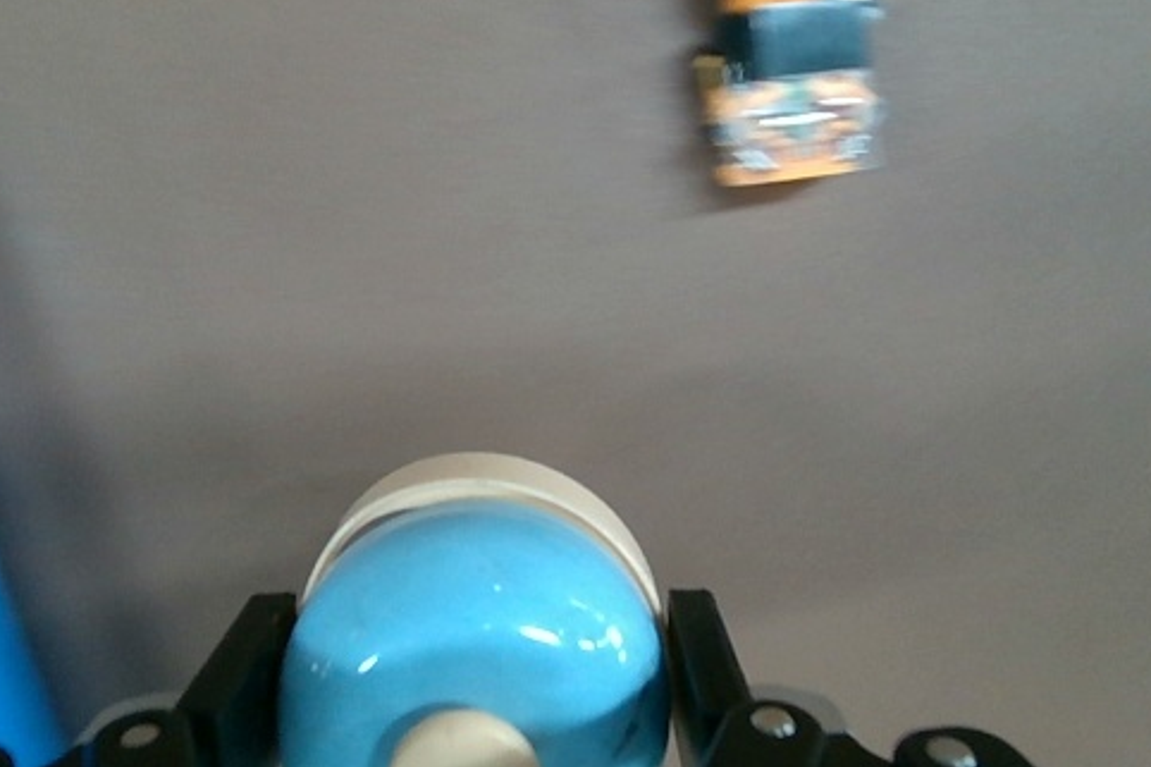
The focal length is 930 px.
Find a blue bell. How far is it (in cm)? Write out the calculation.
Position in the image: (478, 660)
Edge pixels: (285, 657), (665, 657)
Apparent span = 665 − 285 = 380 px
Real span ≈ 5.3 cm
Depth = focal length × real span / apparent span = 930 × 5.3 / 380 = 13.0 cm
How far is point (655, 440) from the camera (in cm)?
24.1
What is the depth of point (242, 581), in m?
0.24
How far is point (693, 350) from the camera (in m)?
0.24
